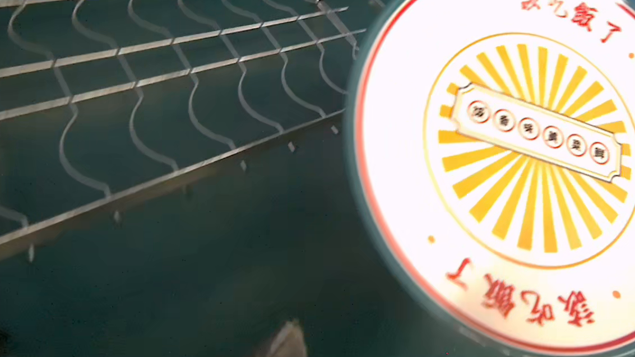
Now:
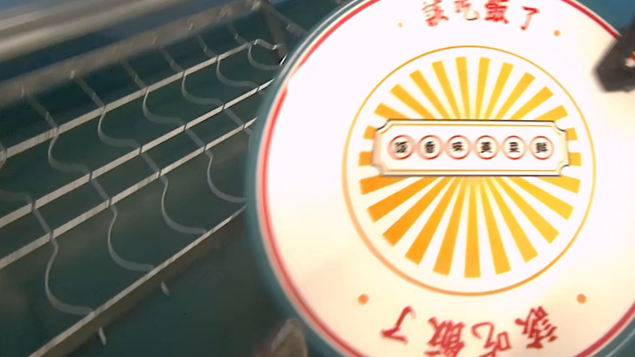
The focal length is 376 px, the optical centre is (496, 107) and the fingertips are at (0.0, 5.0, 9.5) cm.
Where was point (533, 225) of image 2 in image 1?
[582, 219]
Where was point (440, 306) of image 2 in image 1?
[495, 266]
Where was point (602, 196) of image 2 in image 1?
out of view
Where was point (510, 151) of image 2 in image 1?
[573, 147]
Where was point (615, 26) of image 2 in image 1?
out of view
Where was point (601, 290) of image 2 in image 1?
[634, 292]
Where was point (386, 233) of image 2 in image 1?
[455, 186]
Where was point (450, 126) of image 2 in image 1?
[524, 107]
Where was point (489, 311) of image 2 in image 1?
[536, 283]
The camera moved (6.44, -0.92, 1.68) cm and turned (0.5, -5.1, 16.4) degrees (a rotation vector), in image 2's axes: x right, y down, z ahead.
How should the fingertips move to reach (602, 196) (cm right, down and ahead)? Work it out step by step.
Same point in image 1: out of view, so can't triangulate
Depth by eye ≈ 17.5 cm
Right of the camera ≈ 4.9 cm
Down from the camera ≈ 3.9 cm
Offset = (right, down, depth) - fingertips = (4.9, 3.9, 17.5) - (0.0, 5.0, 9.5) = (4.9, -1.1, 8.0) cm
Between the fingers? no
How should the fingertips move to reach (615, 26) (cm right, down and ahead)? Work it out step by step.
Same point in image 1: out of view, so can't triangulate
Depth by eye ≈ 21.4 cm
Right of the camera ≈ 6.8 cm
Down from the camera ≈ -4.3 cm
Offset = (right, down, depth) - fingertips = (6.8, -4.3, 21.4) - (0.0, 5.0, 9.5) = (6.8, -9.3, 11.9) cm
Between the fingers? no
